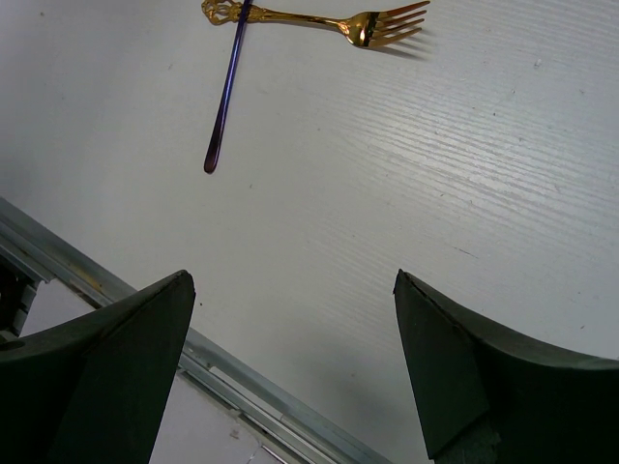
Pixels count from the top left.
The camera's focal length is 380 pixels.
<question>I'd like the distance from the camera to point <466, 304>. Answer in centimeters.</question>
<answer>25.2 cm</answer>
<question>distance from camera to point <287, 43> (centimeters)?</question>
<answer>30.4 cm</answer>
<question>What's the length of the vector from point <29, 213> to point <466, 304> (centimeters)?</question>
<answer>44.9 cm</answer>
<question>What's the 3D distance point <343, 289> to point <369, 134> (centimeters)?</question>
<answer>11.6 cm</answer>
<question>Distance of point <534, 96> relative to point <287, 43> (centimeters)?</question>
<answer>18.6 cm</answer>
<question>How big is the depth gap between point <29, 213> and point <387, 124> (centimeters)?</question>
<answer>13.9 cm</answer>
<question>Is it more than 50 cm from the camera to point <534, 96>?</question>
<answer>no</answer>
